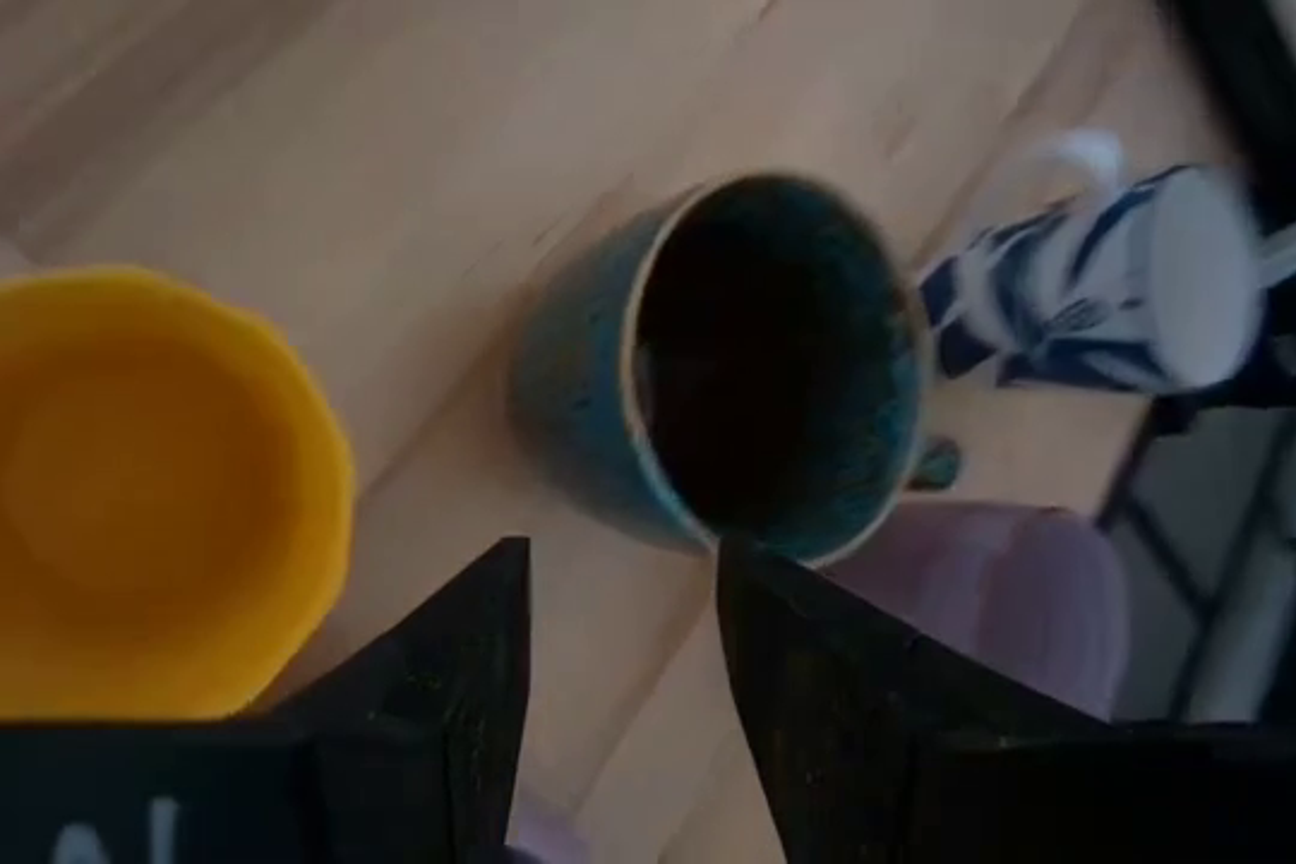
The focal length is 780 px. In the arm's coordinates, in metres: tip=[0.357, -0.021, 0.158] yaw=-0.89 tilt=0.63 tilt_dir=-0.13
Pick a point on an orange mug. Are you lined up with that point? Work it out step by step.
Orange mug: pixel (75, 490)
Going straight down, the gripper lands at: (359, 530)
Offset right in the image ≈ -0.081 m
Offset up in the image ≈ 0.013 m
Image right, in the arm's axes = (cos(yaw), sin(yaw)) = (cos(-0.89), sin(-0.89)) = (0.629, -0.777)
Image up, in the arm's axes = (-sin(yaw), cos(yaw)) = (0.777, 0.629)
Move = offset right * image right + offset up * image up = -0.081 * (0.629, -0.777) + 0.013 * (0.777, 0.629) = (-0.041, 0.071) m
Goal = tip + move = (0.357, -0.021) + (-0.041, 0.071) = (0.316, 0.050) m
Length of the move = sqrt((-0.041)^2 + 0.071^2) = 0.082 m
Lined up (within 0.02 m)? 0.082 >= 0.02, so no
